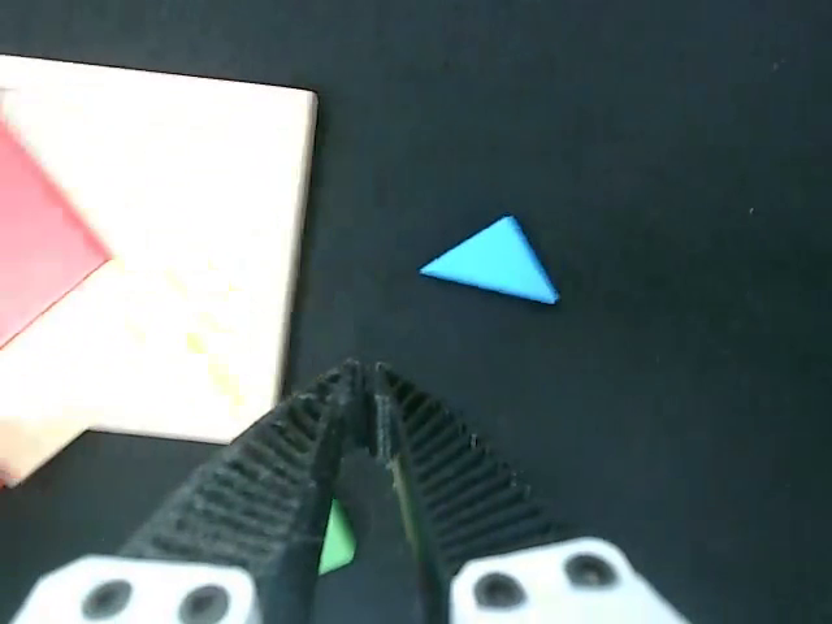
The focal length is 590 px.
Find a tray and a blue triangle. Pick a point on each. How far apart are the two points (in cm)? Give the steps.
Tray: pixel (195, 195), depth ≈ 20.8 cm
Blue triangle: pixel (492, 264), depth ≈ 20.3 cm
Gap across the image ≈ 10.6 cm
Depth gap = 20.8 − 20.3 = 0.5 cm
Total distance = √(gap across the image² + depth gap²) = √(10.6² + 0.5²) = 10.6 cm
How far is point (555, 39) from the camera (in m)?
0.204
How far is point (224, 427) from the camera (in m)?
0.217
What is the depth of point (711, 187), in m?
0.209
